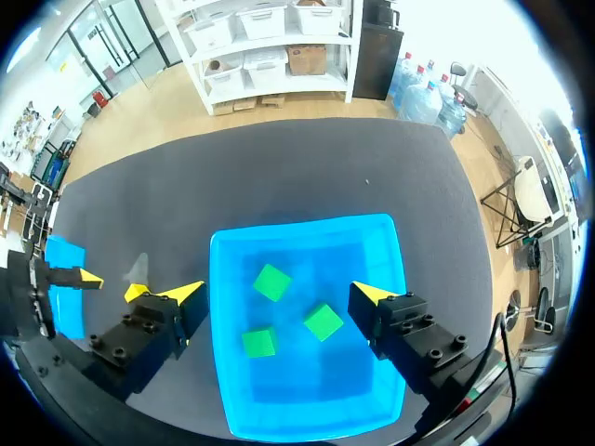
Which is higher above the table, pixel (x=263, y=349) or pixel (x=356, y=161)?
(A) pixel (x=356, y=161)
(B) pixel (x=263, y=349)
(B)
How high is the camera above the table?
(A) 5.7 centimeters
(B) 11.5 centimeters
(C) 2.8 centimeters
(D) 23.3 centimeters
(D)
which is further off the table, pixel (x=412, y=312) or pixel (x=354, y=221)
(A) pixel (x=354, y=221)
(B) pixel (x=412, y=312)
(B)
